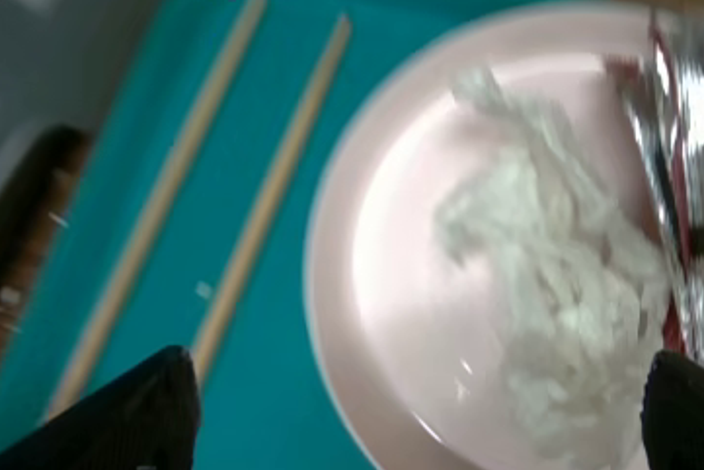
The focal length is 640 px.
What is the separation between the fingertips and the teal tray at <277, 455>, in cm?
Approximately 17.3 cm.
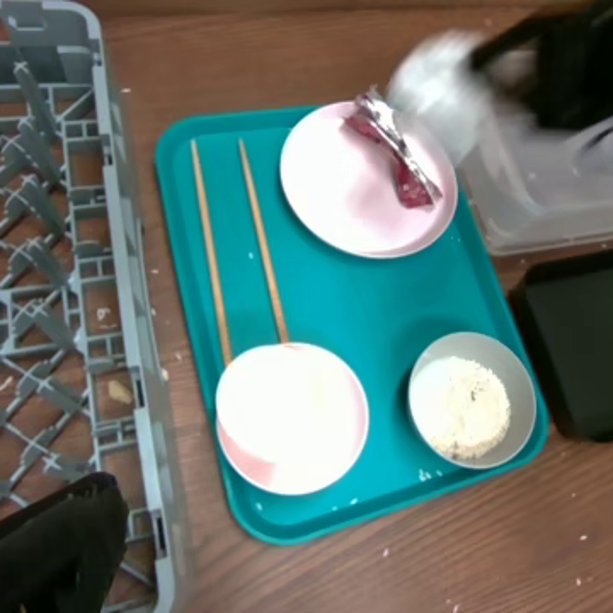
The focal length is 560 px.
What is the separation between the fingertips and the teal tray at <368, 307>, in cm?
Approximately 44.8 cm.
